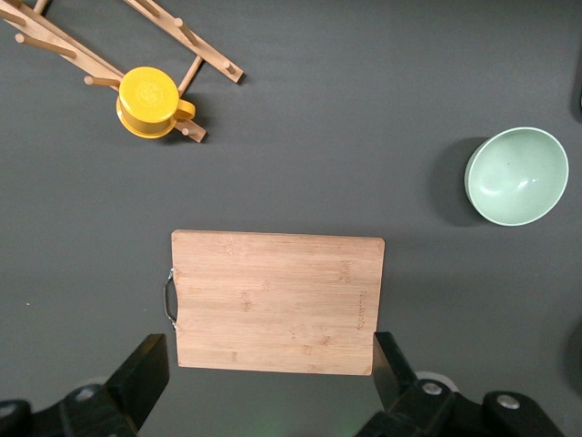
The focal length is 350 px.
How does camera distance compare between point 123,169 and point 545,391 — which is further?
point 545,391

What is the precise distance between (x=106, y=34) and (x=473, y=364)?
774mm

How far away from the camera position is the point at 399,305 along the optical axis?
1.894 feet

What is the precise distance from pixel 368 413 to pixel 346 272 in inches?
10.85

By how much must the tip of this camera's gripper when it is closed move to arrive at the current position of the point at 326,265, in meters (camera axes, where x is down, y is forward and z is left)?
(0.005, 0.387, -0.061)

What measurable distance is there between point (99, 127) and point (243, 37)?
25.2cm

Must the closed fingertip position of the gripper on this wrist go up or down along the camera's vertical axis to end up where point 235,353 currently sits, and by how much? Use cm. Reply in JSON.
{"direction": "down", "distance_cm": 15.8}

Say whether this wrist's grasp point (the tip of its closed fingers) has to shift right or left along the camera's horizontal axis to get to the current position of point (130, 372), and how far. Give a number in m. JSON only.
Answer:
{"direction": "left", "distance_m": 0.044}

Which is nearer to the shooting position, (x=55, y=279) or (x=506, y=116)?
(x=506, y=116)

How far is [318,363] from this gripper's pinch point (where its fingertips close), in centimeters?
46.4

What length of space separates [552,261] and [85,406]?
0.657m

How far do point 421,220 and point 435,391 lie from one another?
473 millimetres

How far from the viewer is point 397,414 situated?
0.087 metres

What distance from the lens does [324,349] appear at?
585 millimetres

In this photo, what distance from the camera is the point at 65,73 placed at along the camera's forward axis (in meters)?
0.509

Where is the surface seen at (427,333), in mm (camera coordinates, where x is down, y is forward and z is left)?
(186, 587, -225)

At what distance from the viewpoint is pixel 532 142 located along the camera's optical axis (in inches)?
19.07

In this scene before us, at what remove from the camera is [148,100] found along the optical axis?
41.4 centimetres

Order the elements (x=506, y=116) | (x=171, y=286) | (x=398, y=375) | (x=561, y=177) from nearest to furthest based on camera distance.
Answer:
(x=398, y=375), (x=561, y=177), (x=506, y=116), (x=171, y=286)

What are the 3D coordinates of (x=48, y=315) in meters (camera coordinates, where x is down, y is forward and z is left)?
(0.158, 0.595, 0.418)

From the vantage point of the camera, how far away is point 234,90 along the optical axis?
1.674ft

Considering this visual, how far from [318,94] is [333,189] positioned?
0.462 feet

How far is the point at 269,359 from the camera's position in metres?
0.591

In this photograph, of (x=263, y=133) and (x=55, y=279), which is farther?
(x=55, y=279)

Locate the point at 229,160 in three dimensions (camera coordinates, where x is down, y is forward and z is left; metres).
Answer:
(-0.093, 0.532, 0.097)

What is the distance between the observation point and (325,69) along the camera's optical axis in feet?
1.645

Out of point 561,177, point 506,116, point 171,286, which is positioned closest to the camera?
point 561,177
